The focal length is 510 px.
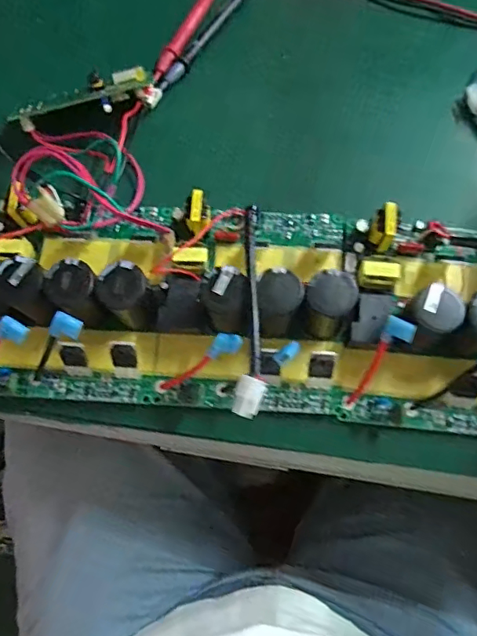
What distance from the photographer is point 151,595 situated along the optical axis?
436 millimetres

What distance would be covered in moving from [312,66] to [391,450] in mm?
313

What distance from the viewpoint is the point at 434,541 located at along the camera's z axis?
50.0 cm

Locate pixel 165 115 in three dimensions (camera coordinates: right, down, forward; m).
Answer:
(-0.061, -0.168, 0.420)

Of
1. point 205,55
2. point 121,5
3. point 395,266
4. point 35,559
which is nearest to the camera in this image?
point 395,266

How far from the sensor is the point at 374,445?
332 millimetres

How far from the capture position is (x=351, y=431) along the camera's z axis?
1.097 feet

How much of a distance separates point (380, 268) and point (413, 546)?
30.3cm

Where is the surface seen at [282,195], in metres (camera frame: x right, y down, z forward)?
(0.039, -0.111, 0.461)

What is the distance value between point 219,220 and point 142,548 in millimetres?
298

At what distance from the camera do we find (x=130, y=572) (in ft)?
1.44

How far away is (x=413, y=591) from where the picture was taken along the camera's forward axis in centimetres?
47.0

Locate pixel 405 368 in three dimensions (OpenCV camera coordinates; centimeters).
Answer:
(10.8, 3.3, 33.4)

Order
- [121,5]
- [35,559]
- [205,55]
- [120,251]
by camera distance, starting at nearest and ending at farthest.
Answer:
[120,251] → [205,55] → [35,559] → [121,5]

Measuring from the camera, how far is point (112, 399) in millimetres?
334

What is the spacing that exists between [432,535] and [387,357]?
26.7 centimetres

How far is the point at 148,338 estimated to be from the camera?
34.2 centimetres

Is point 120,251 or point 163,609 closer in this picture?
point 120,251

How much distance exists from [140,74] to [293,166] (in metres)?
0.15

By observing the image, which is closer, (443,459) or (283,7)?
(443,459)

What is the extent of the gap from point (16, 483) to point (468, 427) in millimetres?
408

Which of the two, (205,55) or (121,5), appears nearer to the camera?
(205,55)

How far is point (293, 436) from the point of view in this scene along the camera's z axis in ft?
1.11
